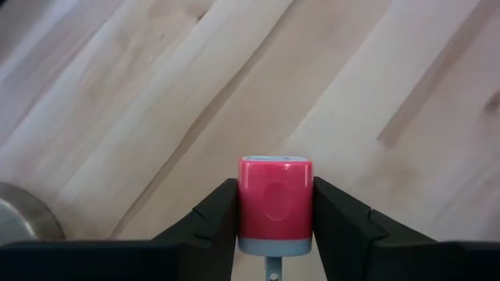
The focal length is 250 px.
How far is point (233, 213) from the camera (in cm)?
8.2
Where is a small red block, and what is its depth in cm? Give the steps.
Position in the image: (275, 204)
Endpoints: (275, 157), (275, 255)
Size in pixels = 255 - 157 = 98 px
Physical size ~ 3.4 cm
Depth = focal length * physical size / size in pixels = 250 * 3.4 / 98 = 8.7 cm
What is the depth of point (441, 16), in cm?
16.1
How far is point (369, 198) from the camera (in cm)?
15.6
